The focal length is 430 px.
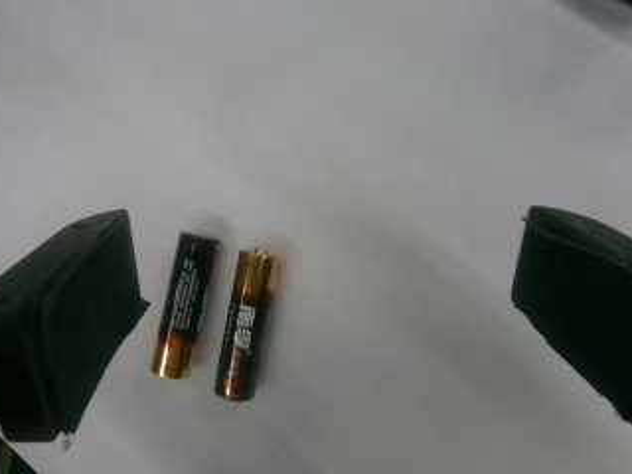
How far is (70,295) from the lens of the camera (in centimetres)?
6.4

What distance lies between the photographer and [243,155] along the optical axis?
0.15 meters

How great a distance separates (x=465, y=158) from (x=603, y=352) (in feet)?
0.27

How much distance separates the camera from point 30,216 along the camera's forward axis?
16.4 cm

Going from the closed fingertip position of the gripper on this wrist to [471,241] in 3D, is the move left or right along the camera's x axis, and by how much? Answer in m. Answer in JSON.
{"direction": "right", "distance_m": 0.048}

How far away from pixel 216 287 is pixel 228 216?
0.086 feet

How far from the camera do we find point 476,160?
14.4cm

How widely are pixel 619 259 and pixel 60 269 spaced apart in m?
0.09

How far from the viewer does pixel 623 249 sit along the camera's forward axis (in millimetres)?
74

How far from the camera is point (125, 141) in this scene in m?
0.16

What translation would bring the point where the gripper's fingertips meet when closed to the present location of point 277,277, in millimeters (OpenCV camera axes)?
(-16, 8, 37)

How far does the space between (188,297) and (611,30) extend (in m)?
0.16

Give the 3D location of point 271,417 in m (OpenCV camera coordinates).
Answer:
(-0.016, 0.064, 0.152)

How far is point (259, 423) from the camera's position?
152 mm

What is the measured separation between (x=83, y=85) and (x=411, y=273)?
142 mm

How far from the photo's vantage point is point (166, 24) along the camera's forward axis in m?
0.16

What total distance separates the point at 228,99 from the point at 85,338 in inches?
4.26

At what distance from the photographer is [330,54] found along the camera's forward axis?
15.0 cm

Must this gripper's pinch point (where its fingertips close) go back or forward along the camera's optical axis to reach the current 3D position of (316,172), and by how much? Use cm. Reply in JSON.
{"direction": "forward", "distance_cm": 3.7}

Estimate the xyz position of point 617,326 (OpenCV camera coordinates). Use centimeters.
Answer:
(4.8, 1.4, 7.1)

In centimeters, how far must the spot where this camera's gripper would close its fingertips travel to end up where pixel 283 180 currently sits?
4.9

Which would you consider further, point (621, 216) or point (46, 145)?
point (46, 145)

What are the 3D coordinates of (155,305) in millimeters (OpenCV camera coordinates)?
(-60, 25, 157)

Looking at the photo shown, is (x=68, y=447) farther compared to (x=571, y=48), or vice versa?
(x=68, y=447)

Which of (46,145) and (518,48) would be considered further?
(46,145)
